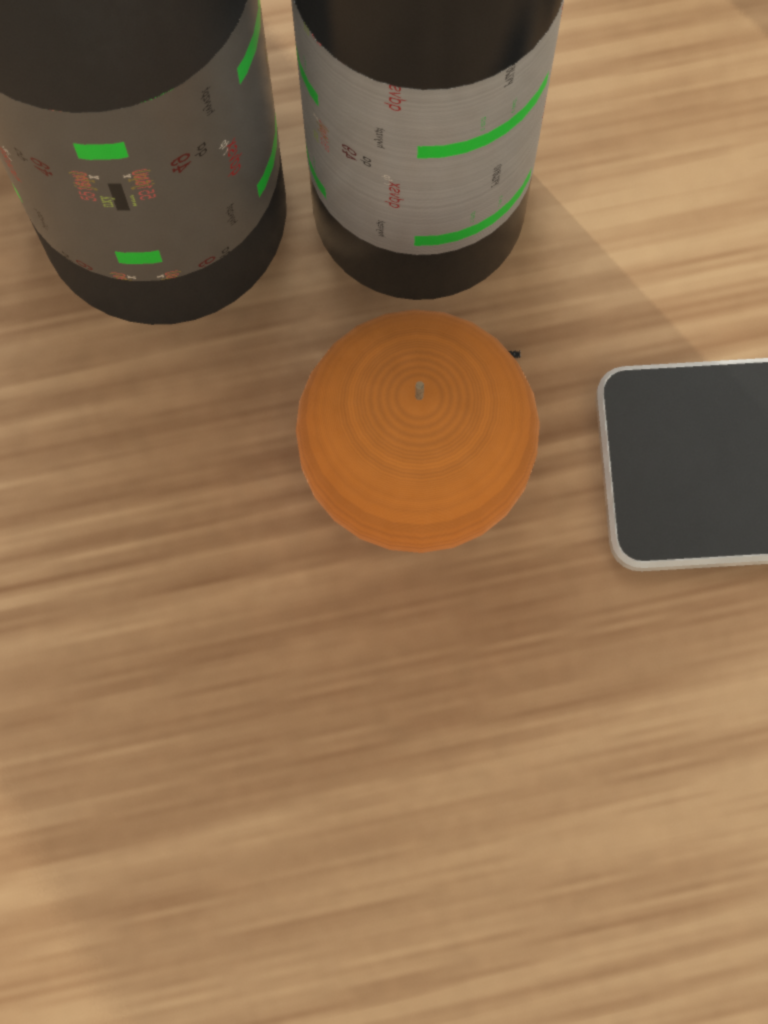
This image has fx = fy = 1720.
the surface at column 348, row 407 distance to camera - 52.4 cm
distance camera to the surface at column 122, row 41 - 42.2 cm
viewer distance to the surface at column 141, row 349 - 60.0 cm
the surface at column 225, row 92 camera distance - 47.7 cm
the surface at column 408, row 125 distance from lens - 47.9 cm
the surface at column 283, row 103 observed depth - 62.3 cm
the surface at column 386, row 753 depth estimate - 56.4 cm
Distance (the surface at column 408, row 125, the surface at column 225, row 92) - 5.1 cm
